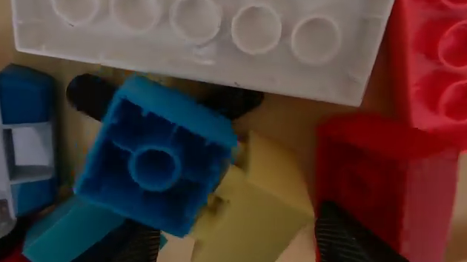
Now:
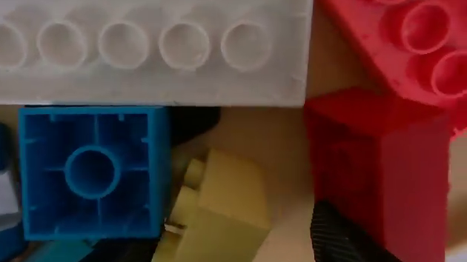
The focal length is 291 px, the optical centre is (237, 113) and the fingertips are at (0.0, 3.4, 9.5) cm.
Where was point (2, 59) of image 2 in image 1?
[70, 11]
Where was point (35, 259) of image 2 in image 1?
[63, 214]
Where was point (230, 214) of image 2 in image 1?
[276, 194]
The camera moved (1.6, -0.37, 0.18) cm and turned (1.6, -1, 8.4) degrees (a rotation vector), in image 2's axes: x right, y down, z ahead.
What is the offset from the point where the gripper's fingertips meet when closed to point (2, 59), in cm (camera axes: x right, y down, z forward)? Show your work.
Match in image 1: (70, 11)
Lens distortion: small
Without the rotation = (70, 11) rotated by (-1.6, 1, -8.4) degrees = (66, 46)
Parallax in x = 66 − 2 = 64 px
Pixels from centre = 66 − 237 = -171 px
Depth = (focal length × move right − pixels from centre × move ahead) / parallax = (291 × 1.6 − (-171) × 0.18) / 64 = (465.6 − (-30.78)) / 64 = 496.38 / 64 = 7.8 cm
Right of the camera = (x − centre x) × depth / focal length = (2 − 237) × 7.8 / 291 = -6.3 cm
Down from the camera = (y − centre y) × depth / focal length = (59 − 113) × 7.8 / 291 = -1.4 cm
From the fingertips = (right, down, depth) − fingertips = (-6.3, -1.4, 7.8) − (0.0, 3.4, 9.5) = (-6.3, -4.8, -1.7) cm
Would the fingertips close on that exact spot? no
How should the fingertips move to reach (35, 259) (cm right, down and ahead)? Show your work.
Match in image 1: (63, 214)
Lens distortion: small
Without the rotation = (63, 214) rotated by (-1.6, 1, -8.4) degrees = (85, 246)
Parallax in x = 85 − 35 = 50 px
Pixels from centre = 85 − 237 = -152 px
Depth = (focal length × move right − pixels from centre × move ahead) / parallax = (291 × 1.6 − (-152) × 0.18) / 50 = (465.6 − (-27.36)) / 50 = 492.96 / 50 = 9.9 cm
Right of the camera = (x − centre x) × depth / focal length = (35 − 237) × 9.9 / 291 = -6.9 cm
Down from the camera = (y − centre y) × depth / focal length = (259 − 113) × 9.9 / 291 = 5.0 cm
From the fingertips = (right, down, depth) − fingertips = (-6.9, 5.0, 9.9) − (0.0, 3.4, 9.5) = (-6.9, 1.6, 0.4) cm
Would the fingertips close on that exact spot? no
